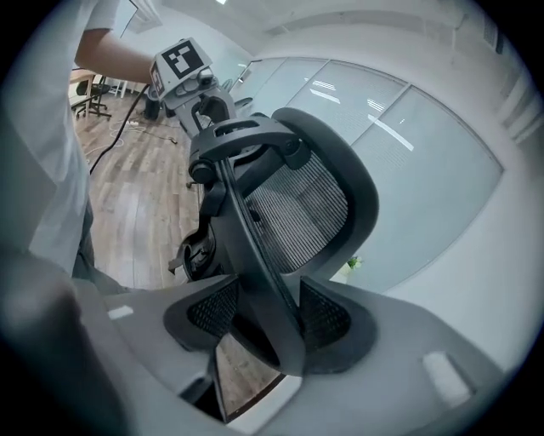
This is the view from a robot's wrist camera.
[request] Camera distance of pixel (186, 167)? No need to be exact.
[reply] approximately 5 feet
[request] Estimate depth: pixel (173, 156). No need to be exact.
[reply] approximately 5 feet
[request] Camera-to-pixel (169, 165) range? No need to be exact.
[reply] approximately 4 feet
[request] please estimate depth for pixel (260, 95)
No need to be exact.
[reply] approximately 6 feet
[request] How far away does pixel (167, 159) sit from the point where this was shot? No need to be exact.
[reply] approximately 5 feet
